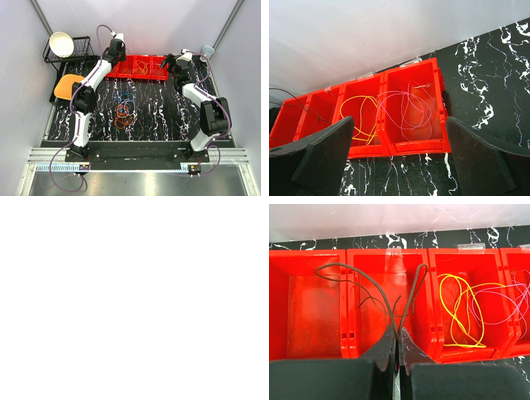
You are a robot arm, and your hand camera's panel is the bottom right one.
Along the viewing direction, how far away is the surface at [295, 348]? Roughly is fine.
Approximately 12 inches.
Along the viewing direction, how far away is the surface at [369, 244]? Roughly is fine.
Approximately 14 inches.
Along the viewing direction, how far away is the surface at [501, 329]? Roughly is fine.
Approximately 11 inches.
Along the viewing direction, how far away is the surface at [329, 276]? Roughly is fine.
Approximately 13 inches.
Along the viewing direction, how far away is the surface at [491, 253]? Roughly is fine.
Approximately 12 inches.
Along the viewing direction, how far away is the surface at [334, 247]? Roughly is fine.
Approximately 14 inches.
